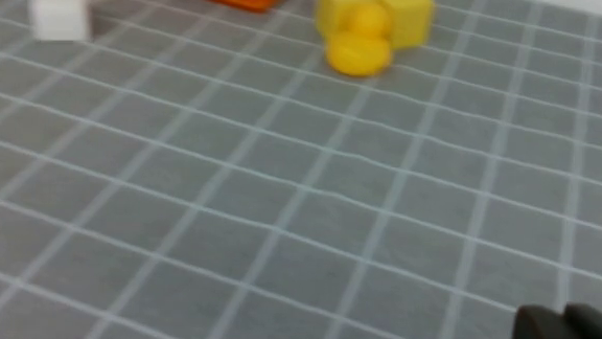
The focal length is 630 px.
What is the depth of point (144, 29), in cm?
50.0
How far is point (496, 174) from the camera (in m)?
0.404
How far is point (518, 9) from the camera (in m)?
0.583
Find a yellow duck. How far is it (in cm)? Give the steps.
Pixel: (360, 51)
Edges: (359, 5), (359, 75)
Apparent span = 75 − 5 = 70 px
Real span ≈ 5.4 cm
Depth = focal length × real span / apparent span = 630 × 5.4 / 70 = 48.6 cm
